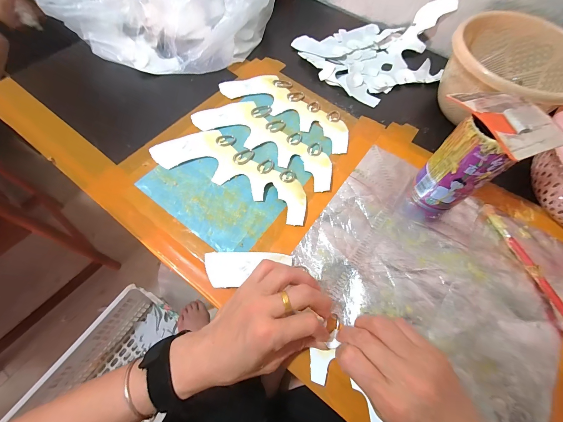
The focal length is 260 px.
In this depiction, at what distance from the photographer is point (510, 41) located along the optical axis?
40.6cm

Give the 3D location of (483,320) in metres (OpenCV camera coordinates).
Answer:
(0.222, 0.121, 0.286)

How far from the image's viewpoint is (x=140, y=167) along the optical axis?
0.350 metres

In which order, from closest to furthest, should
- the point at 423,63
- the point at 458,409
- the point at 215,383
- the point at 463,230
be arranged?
1. the point at 458,409
2. the point at 215,383
3. the point at 463,230
4. the point at 423,63

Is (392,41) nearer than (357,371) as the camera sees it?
No

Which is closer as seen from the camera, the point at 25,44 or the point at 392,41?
the point at 392,41

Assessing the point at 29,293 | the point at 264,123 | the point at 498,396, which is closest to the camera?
the point at 498,396

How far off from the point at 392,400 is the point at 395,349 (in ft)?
0.114

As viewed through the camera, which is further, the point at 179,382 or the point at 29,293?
the point at 29,293

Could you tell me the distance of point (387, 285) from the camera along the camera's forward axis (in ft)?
0.978

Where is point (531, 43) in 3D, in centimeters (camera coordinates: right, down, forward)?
(37.0, -24.7, 39.4)

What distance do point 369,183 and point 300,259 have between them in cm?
14.9

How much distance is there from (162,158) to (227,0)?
0.280 metres

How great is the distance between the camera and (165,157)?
35.5cm

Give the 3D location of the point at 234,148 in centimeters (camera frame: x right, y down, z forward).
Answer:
(-6.8, -9.0, 37.2)

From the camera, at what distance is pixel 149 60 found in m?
0.439

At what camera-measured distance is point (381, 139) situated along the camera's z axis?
40.2 cm

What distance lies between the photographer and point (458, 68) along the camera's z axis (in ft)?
1.200

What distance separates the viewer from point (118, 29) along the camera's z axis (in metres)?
0.441

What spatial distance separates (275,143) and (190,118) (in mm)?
138

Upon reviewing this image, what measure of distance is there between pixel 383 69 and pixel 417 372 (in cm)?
46.9

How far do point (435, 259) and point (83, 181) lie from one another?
1.502ft

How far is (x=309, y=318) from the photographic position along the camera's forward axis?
9.11 inches
